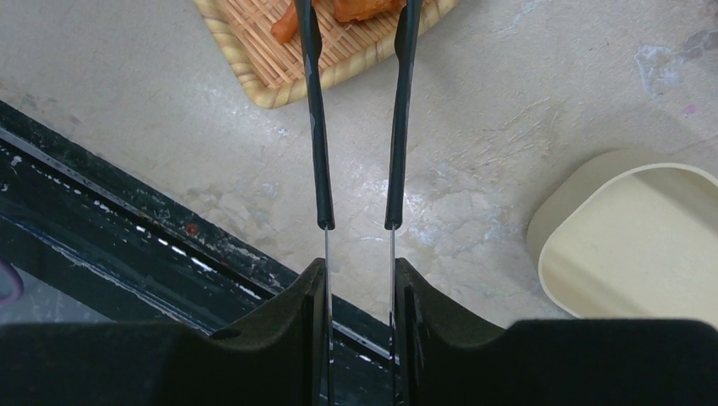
Question: Tell me which of pixel (669, 229) and pixel (375, 341) sits nearer to the lens.
Answer: pixel (669, 229)

Question: Pixel (608, 51) is how far from the camera? I need it in mm.
Answer: 203

Question: Who's farther from the camera here, pixel (462, 62) or pixel (128, 244)?
Answer: pixel (128, 244)

Question: Is pixel (504, 152) more distant from the camera than 580 mm? (yes/no)
Answer: No.

Question: what is distance of pixel (267, 99) to the camera
I need it in mm.
Answer: 198

Question: Distance of pixel (128, 244) relative to pixel (462, 62)? I need it in mm.
Answer: 298

